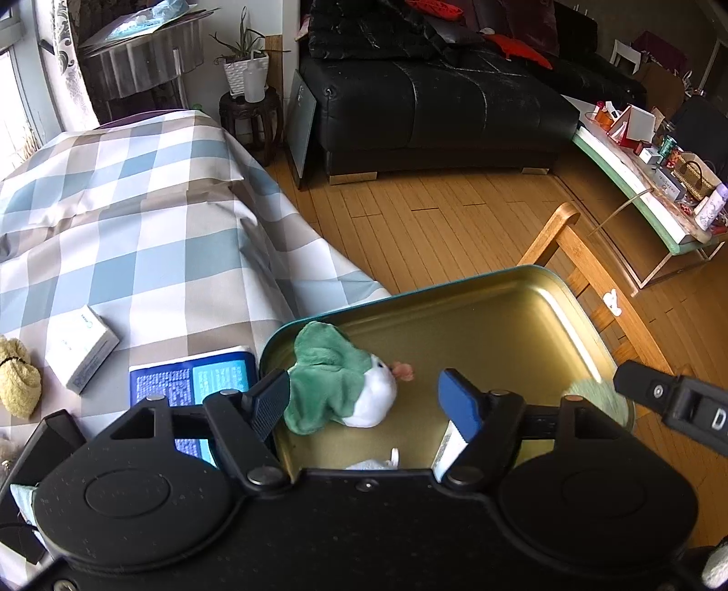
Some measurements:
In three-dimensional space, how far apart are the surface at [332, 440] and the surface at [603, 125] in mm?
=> ~1563mm.
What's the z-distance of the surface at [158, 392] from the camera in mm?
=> ~182mm.
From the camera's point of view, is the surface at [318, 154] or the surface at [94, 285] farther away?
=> The surface at [318, 154].
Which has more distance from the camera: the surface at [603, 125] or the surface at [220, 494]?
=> The surface at [603, 125].
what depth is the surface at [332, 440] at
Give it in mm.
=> ~229mm.
